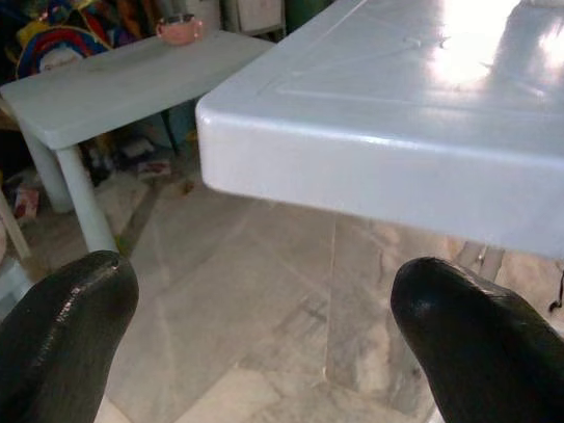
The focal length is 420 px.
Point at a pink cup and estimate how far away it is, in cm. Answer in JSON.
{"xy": [179, 28], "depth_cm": 134.1}
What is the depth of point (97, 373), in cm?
8.1
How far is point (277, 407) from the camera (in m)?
0.88
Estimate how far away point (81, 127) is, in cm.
100.8
